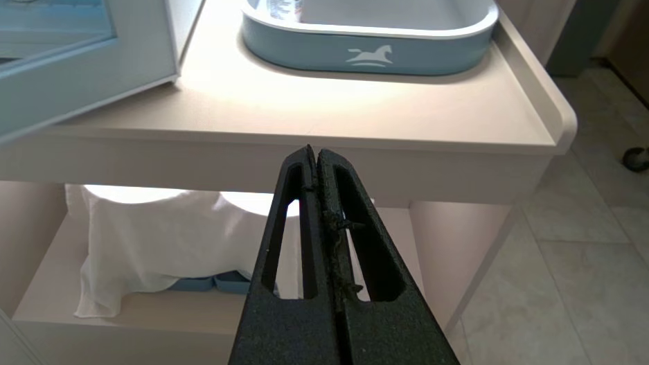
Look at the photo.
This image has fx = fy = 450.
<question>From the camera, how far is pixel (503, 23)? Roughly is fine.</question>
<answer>The depth is 63 centimeters.</answer>
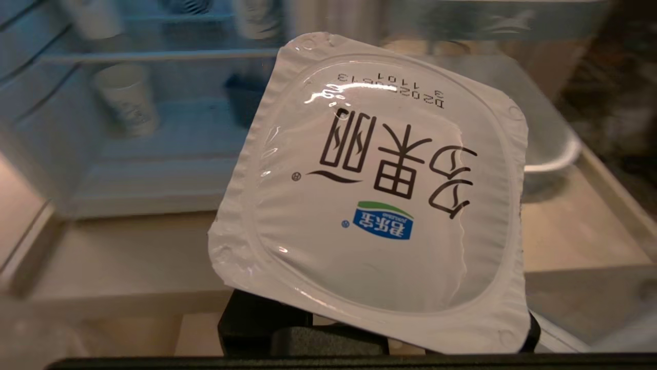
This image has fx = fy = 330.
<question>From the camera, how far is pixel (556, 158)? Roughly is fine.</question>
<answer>The depth is 54 centimeters.</answer>
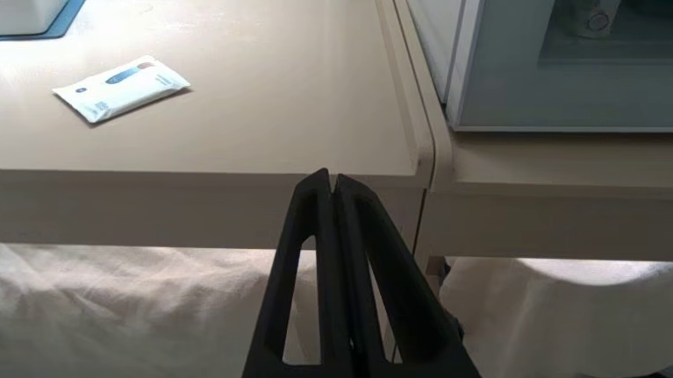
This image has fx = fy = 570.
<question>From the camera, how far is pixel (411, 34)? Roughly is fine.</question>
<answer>The depth is 71 centimeters.</answer>
